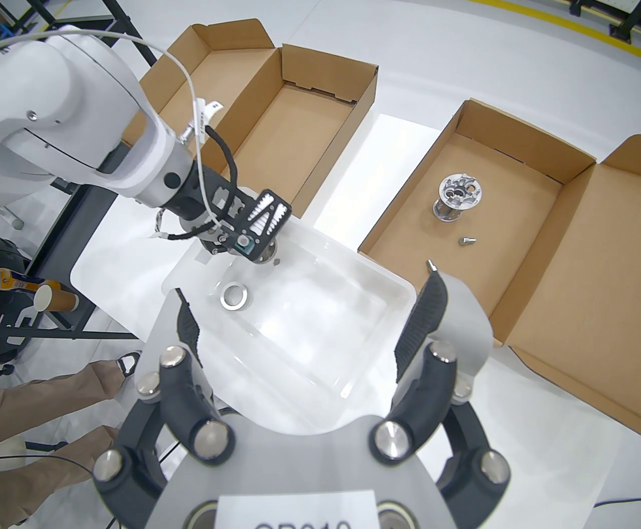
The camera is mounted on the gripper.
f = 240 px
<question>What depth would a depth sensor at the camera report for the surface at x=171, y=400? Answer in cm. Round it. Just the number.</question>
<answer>7</answer>
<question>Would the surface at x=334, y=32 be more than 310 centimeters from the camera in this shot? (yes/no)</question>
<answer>no</answer>
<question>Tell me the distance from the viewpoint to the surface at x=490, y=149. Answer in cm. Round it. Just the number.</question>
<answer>40</answer>
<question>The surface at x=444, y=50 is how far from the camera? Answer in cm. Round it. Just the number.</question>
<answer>111</answer>
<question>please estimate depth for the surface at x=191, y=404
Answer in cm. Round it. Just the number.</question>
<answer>7</answer>
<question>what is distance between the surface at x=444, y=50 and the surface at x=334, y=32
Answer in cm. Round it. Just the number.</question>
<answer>59</answer>
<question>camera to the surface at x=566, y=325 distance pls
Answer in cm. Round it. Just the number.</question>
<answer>26</answer>
